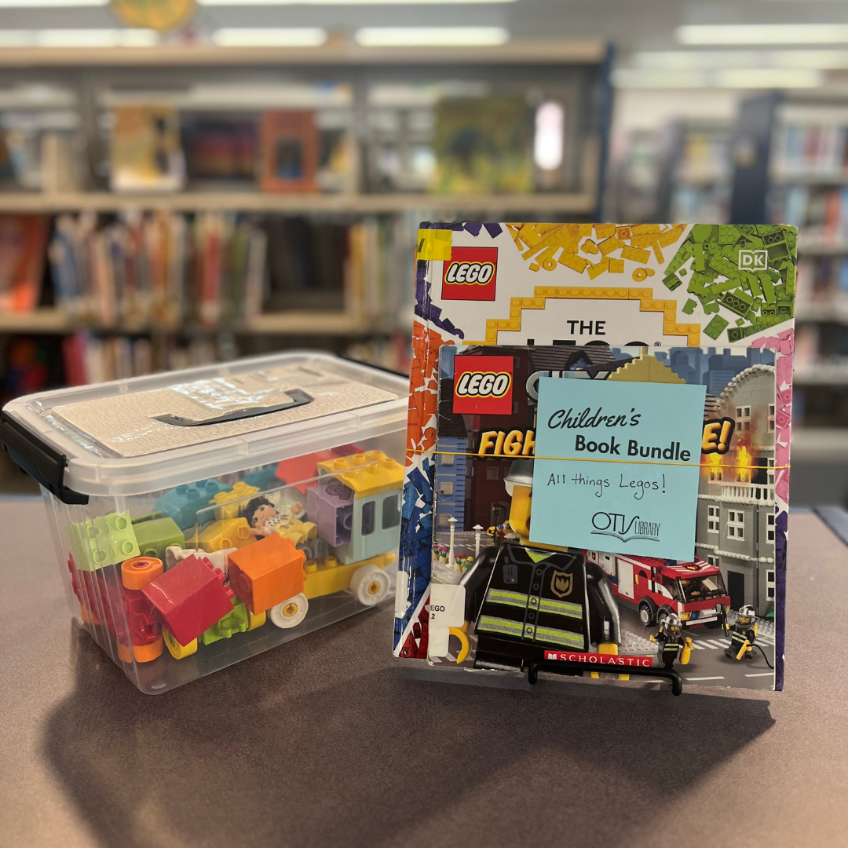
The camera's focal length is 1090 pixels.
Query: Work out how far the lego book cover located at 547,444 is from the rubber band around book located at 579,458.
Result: Best guess: 2.1 centimeters.
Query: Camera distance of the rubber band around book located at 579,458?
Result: It's roughly 66.7 centimeters from the lens.
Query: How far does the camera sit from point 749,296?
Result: Approximately 66.0 centimeters.
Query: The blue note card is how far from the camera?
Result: Looks like 66.3 centimeters.
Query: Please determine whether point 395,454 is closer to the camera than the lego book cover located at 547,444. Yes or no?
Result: No.
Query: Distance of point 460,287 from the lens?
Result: Somewhere near 67.6 centimeters.
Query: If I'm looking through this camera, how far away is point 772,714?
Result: Roughly 67.2 centimeters.
